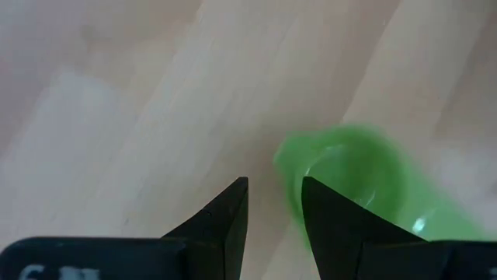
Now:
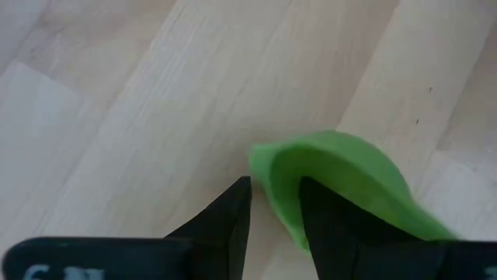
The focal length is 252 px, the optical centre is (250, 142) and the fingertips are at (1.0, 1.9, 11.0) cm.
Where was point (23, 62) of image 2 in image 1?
[68, 65]
